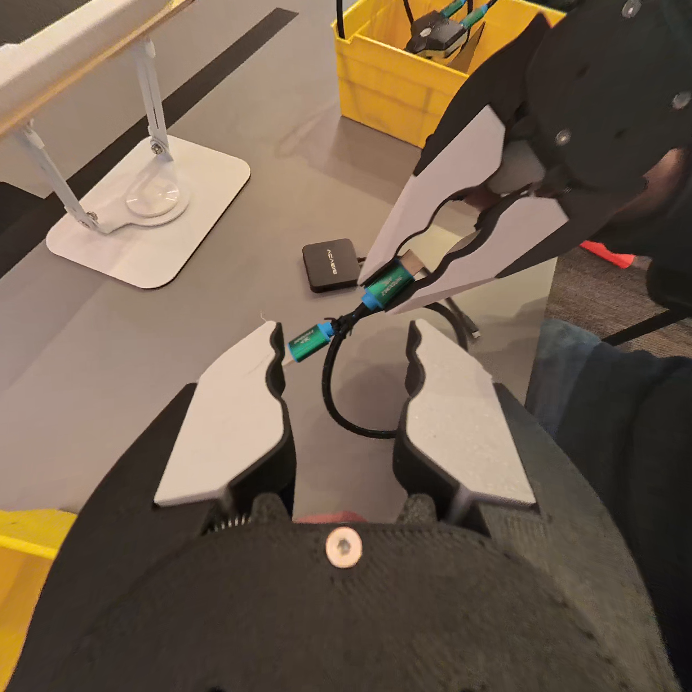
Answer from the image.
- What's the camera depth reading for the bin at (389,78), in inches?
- 14.6 inches.
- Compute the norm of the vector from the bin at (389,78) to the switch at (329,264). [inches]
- 10.3 inches.
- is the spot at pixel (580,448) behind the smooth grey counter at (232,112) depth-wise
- No.
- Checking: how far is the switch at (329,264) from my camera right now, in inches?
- 13.2 inches.
